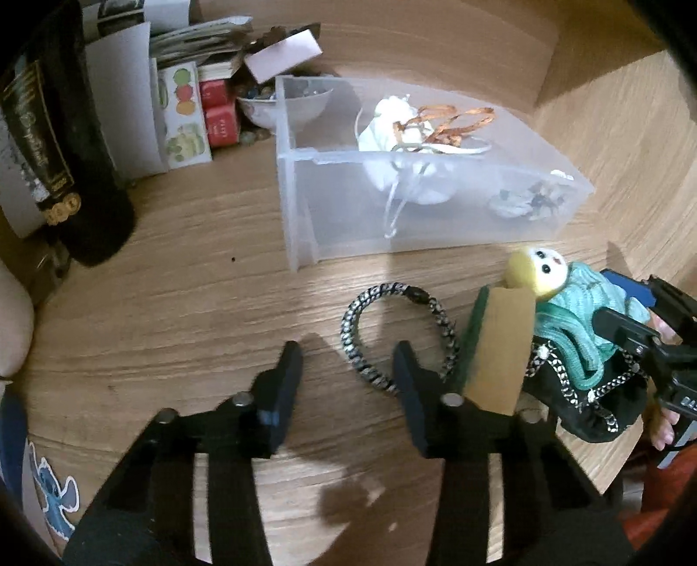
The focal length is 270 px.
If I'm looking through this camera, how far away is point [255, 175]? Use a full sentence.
From the look of it, point [255, 175] is 8.3 inches from the camera.
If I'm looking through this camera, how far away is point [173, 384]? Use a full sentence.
From the look of it, point [173, 384] is 4.3 inches from the camera.
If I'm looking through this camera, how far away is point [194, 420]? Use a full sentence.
From the look of it, point [194, 420] is 2.5 inches from the camera.
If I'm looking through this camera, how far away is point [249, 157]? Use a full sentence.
From the look of it, point [249, 157] is 8.9 inches from the camera.
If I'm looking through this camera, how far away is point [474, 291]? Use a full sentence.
From the look of it, point [474, 291] is 6.4 inches from the camera.
